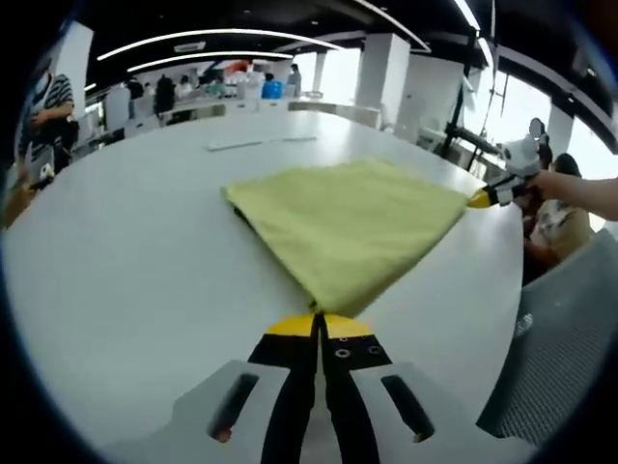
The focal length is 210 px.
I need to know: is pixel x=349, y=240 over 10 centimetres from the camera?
yes
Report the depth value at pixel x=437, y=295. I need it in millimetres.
165 millimetres.
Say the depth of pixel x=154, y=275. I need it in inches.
Roughly 5.4 inches from the viewpoint.
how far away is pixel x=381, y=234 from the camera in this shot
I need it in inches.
Estimated at 8.6 inches.
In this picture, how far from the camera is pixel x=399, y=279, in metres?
Around 0.177 metres.
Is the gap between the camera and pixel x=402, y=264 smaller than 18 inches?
yes
